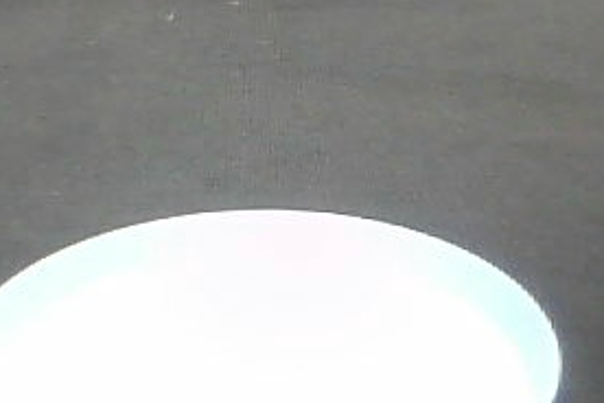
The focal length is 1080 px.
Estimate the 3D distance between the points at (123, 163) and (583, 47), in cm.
34.3
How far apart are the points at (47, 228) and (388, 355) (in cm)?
17.9
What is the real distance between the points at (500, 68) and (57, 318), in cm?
39.3
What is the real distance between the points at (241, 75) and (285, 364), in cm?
35.2
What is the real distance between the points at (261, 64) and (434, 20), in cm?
16.3
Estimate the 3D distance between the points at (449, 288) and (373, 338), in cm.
3.8
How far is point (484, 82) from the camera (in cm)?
65.3
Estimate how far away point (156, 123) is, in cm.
59.3
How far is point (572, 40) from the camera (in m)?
0.729
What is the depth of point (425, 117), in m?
0.597
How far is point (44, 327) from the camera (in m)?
0.369
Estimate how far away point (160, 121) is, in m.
0.594
